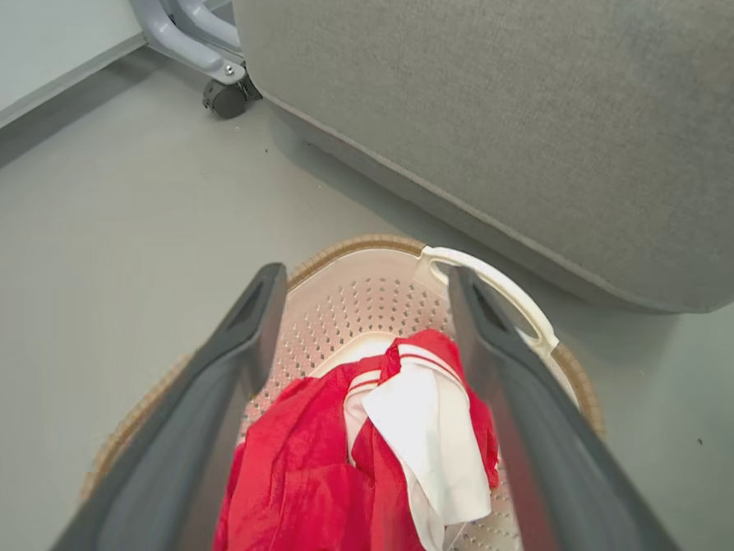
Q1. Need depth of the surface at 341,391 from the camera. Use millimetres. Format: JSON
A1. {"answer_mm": 370}

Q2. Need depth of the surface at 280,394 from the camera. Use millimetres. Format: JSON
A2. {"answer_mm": 374}

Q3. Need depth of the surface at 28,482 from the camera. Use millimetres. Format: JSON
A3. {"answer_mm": 369}

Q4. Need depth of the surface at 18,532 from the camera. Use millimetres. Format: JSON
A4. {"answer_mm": 349}

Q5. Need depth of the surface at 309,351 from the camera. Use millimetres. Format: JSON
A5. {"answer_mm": 382}

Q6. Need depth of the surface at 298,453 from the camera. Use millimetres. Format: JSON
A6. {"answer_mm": 318}

